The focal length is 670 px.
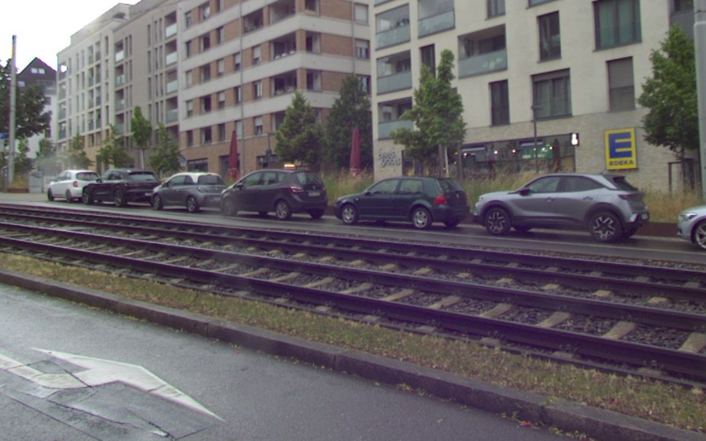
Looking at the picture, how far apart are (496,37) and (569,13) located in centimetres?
598

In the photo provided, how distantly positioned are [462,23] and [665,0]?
37.5 feet

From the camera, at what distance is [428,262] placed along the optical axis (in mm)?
10309

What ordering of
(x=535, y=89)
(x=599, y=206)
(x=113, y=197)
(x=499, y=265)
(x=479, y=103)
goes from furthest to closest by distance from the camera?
(x=479, y=103) → (x=535, y=89) → (x=113, y=197) → (x=599, y=206) → (x=499, y=265)

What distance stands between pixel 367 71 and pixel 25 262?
46.1 m

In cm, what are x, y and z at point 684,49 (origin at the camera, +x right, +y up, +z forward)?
(1056, 528, 2110)

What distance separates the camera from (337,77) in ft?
169

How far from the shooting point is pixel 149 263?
11059 mm

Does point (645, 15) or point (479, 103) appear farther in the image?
point (479, 103)

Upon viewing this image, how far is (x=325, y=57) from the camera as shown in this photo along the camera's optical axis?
50.7 meters

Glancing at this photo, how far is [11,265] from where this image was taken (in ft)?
30.0

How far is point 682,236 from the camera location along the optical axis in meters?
14.2

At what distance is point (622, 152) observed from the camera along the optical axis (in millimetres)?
30136

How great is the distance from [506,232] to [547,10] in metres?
20.0

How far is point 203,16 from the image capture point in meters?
62.5

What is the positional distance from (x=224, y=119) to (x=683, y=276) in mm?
52431

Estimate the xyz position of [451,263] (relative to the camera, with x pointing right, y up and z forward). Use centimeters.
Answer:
(145, -60, 999)

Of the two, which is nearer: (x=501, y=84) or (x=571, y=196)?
(x=571, y=196)

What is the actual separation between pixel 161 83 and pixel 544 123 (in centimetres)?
4768

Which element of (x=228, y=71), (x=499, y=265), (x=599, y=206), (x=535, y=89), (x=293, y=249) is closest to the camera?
(x=499, y=265)

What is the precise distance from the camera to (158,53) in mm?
69266

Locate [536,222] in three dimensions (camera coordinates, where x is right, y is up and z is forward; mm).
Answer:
(4328, -17, 16021)
